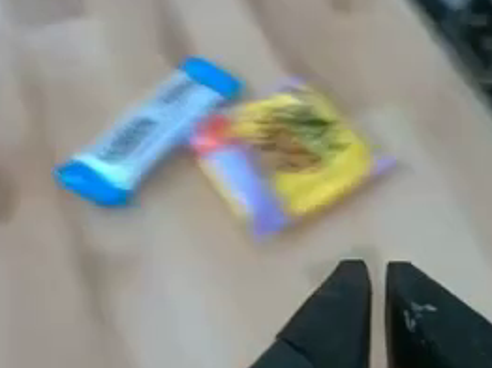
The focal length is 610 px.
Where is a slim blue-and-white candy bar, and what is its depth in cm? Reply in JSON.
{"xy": [102, 173], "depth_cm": 28.0}
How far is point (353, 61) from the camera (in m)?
0.342
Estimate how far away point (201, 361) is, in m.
0.248
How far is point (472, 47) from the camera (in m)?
0.327
